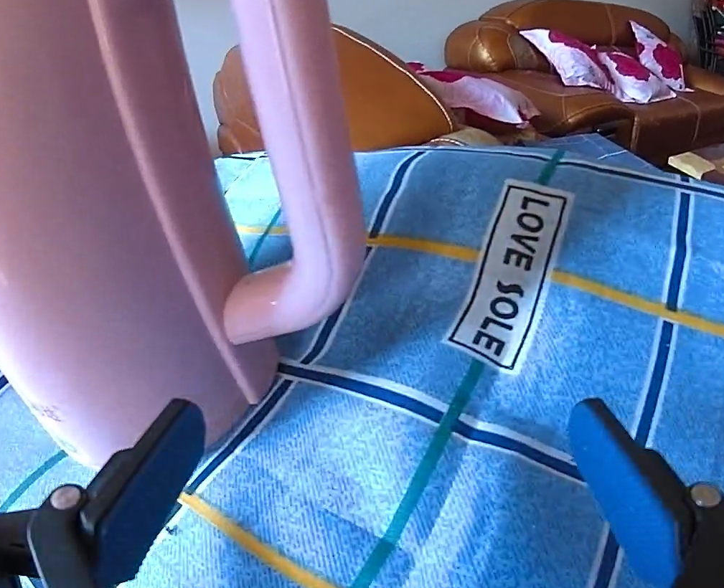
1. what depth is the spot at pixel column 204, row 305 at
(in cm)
15.3 centimeters
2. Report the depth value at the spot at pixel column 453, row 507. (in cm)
13.7 centimeters
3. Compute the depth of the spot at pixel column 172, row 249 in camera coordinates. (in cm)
13.7 centimeters
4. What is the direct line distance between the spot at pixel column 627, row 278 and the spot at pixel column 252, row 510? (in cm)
18.5 centimeters
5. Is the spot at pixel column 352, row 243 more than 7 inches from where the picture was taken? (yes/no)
no
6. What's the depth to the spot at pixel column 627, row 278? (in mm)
172 millimeters
